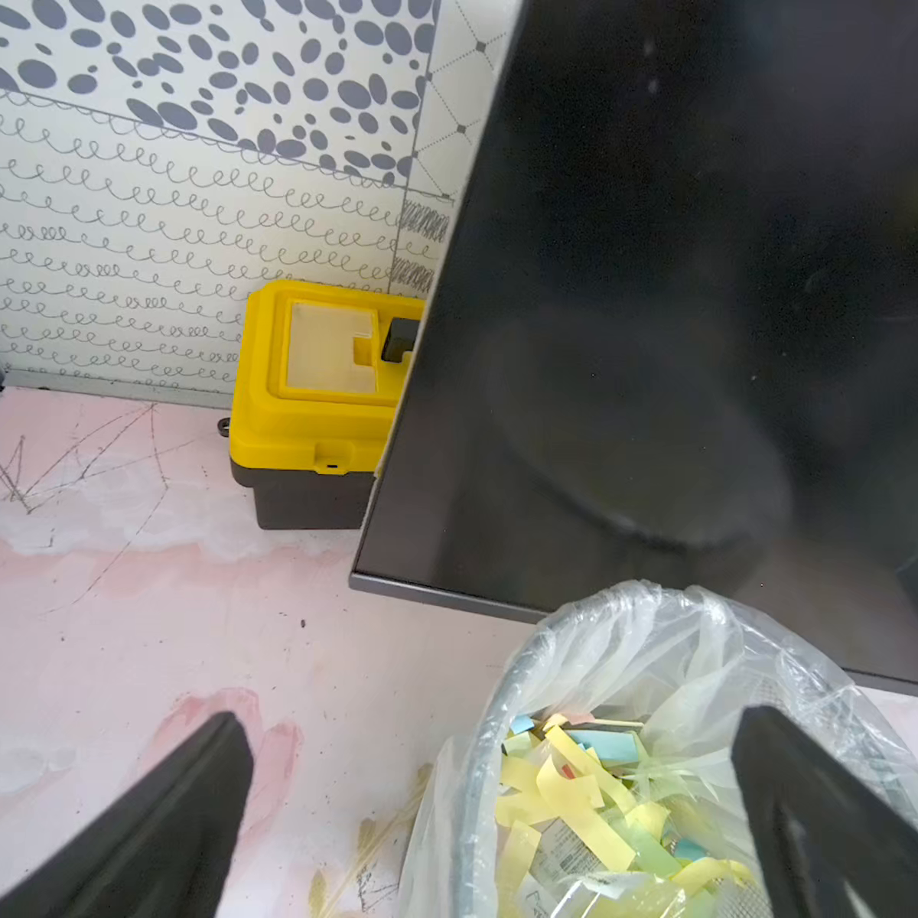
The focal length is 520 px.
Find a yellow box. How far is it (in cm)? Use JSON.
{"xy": [322, 431], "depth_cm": 39.9}
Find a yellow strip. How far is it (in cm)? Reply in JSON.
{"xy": [567, 801], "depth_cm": 33.8}
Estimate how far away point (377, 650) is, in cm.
47.8
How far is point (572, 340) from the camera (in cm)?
18.7
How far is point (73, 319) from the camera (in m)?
0.512
